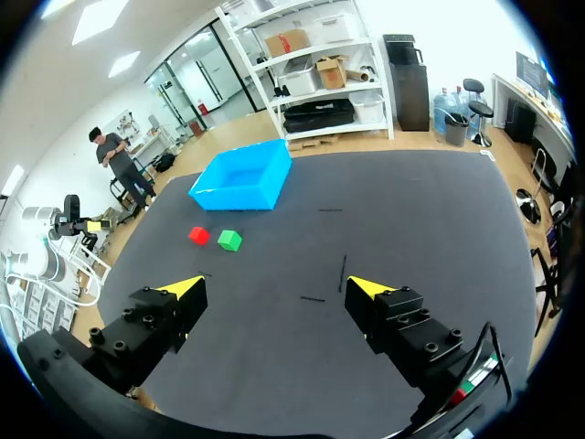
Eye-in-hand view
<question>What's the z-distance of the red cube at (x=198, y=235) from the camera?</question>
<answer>15.9 in</answer>
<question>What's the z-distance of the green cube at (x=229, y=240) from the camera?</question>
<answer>13.8 in</answer>
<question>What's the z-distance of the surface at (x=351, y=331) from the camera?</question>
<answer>8.0 in</answer>
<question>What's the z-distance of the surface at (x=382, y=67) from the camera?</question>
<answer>41.6 in</answer>
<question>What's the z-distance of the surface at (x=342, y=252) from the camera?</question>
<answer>11.2 in</answer>
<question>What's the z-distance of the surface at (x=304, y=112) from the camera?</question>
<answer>69.4 in</answer>
